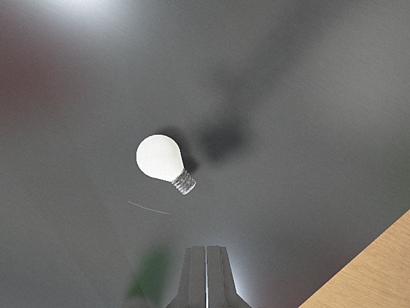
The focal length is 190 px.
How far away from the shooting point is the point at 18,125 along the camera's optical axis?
18.3cm

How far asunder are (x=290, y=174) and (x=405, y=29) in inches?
5.05

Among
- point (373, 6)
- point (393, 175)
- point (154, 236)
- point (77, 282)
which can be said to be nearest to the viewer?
point (373, 6)

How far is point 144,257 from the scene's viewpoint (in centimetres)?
23.0

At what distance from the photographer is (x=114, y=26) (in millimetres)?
148

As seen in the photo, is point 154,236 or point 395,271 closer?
point 154,236

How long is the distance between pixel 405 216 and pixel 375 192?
153.0 centimetres

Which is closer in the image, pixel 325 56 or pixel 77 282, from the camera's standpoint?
pixel 325 56

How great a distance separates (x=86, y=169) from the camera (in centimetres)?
19.4

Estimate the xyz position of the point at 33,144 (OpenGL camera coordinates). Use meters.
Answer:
(-0.166, 0.009, -0.189)

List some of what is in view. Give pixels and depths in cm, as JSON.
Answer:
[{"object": "bulb", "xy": [164, 162], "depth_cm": 14.8}]

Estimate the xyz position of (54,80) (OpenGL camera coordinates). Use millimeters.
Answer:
(-128, 62, -166)

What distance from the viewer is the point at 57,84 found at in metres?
0.167

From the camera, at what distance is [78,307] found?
0.275 metres

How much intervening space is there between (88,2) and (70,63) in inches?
1.85

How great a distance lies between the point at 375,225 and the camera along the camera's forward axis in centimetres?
19.1

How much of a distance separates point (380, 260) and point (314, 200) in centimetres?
173.1

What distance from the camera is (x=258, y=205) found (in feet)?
0.635
